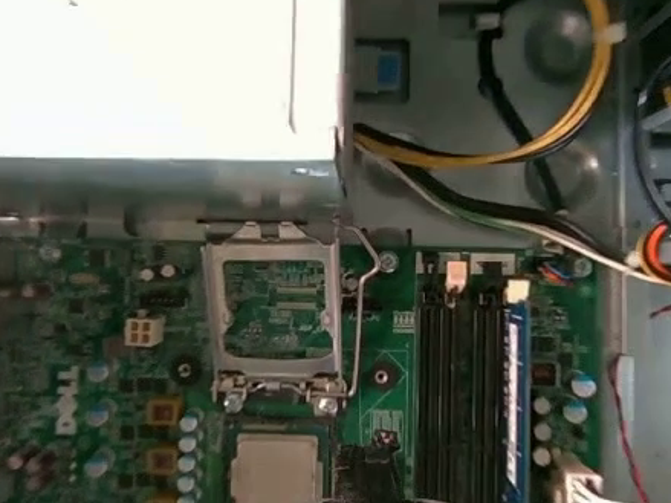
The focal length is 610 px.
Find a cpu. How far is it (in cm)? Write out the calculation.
Pixel: (271, 474)
Endpoints: (230, 475), (323, 475)
Apparent span = 323 − 230 = 93 px
Physical span ≈ 3.4 cm
Depth = focal length × physical span / apparent span = 610 × 3.4 / 93 = 22.3 cm
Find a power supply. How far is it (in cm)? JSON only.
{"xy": [86, 11], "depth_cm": 9.4}
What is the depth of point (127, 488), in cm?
23.0
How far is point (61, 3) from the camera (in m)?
0.095
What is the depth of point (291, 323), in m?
0.231
